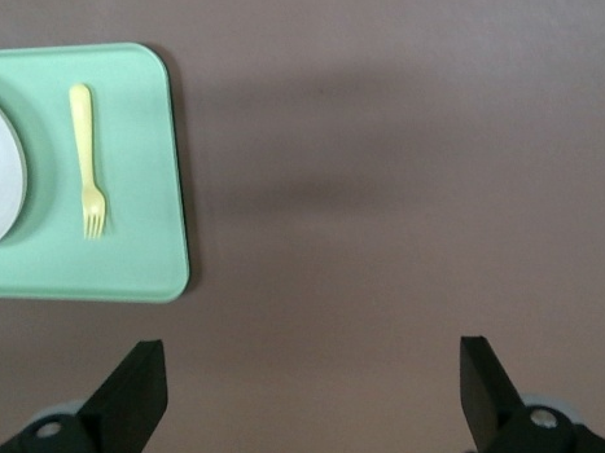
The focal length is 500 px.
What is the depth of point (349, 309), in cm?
51.1
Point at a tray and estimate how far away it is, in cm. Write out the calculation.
Pixel: (42, 260)
Opposite edges: (58, 48), (58, 298)
Span in pixels = 298 - 48 = 250 px
Actual span ≈ 27.3 cm
Distance from the camera = focal length * actual span / span in pixels = 500 * 27.3 / 250 = 54.6 cm
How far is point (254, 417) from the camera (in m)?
0.554
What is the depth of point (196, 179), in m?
0.505
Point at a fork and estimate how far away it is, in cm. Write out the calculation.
Pixel: (93, 205)
Opposite edges: (80, 84), (97, 237)
Span in pixels = sqrt((97 - 80)^2 + (237 - 84)^2) = 154 px
Actual span ≈ 16.1 cm
Distance from the camera = focal length * actual span / span in pixels = 500 * 16.1 / 154 = 52.3 cm
